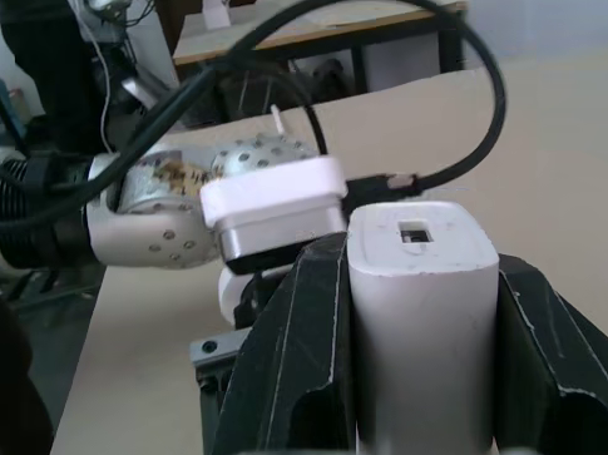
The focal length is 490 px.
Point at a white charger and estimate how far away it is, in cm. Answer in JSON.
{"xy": [420, 324], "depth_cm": 7.0}
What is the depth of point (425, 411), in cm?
7.4
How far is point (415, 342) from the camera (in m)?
0.070
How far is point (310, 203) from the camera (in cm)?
16.3
